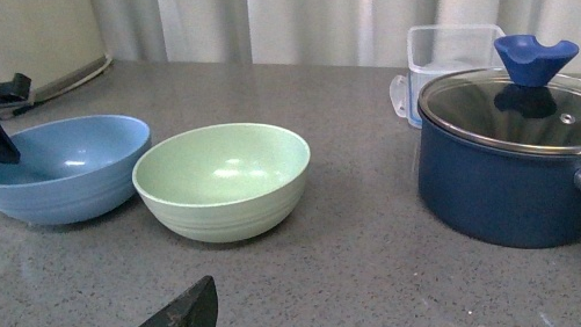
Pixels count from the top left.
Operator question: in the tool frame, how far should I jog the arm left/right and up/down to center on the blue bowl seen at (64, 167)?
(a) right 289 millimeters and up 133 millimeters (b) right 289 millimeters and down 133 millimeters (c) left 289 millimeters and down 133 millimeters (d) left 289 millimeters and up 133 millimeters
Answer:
(c)
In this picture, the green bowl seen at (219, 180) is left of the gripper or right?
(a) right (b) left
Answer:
(b)
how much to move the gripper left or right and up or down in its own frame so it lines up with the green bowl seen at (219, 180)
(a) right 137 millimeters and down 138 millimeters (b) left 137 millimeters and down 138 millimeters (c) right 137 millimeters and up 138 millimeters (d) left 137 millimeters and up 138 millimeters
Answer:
(b)
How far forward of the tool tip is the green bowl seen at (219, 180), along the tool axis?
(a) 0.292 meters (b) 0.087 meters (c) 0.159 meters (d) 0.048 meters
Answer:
(a)
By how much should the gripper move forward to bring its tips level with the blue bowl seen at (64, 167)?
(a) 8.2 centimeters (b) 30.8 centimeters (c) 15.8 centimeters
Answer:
(b)
